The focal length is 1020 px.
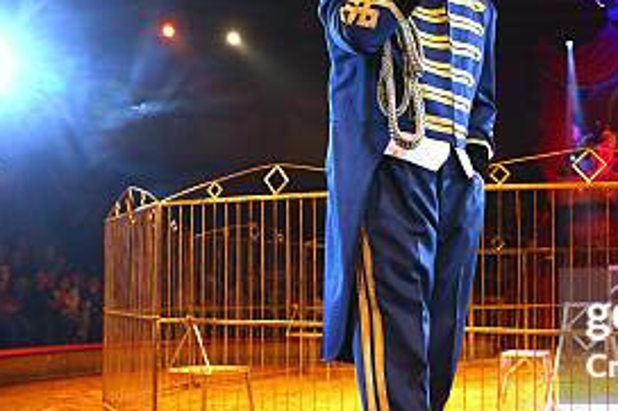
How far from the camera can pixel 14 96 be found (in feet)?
46.2

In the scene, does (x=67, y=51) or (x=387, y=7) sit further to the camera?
(x=67, y=51)

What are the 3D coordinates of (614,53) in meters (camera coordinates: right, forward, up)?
(5.13, 16.58, 2.57)

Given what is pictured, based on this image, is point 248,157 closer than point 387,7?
No

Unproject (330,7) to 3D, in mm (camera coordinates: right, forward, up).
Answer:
(51, 2324, 452)

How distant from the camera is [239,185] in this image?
16427 mm

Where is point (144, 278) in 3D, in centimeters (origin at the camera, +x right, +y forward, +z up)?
(-111, 712, -49)

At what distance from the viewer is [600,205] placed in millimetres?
15171

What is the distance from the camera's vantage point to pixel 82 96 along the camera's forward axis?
15.1 m

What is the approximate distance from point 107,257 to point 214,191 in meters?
1.88

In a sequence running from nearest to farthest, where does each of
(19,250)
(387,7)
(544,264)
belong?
(387,7) → (19,250) → (544,264)

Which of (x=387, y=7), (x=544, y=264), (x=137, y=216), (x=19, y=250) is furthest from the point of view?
(x=544, y=264)

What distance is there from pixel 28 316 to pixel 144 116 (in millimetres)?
4580

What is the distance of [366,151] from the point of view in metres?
2.28

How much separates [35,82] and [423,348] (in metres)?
12.9

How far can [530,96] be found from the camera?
17.0 m

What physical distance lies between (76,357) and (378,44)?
8794 mm

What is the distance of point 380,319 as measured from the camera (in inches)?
88.7

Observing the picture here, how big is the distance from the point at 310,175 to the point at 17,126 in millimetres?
4547

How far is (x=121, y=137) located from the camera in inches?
608

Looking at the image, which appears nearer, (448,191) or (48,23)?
(448,191)

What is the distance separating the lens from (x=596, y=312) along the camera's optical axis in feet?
27.2

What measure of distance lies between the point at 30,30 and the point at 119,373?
735 centimetres
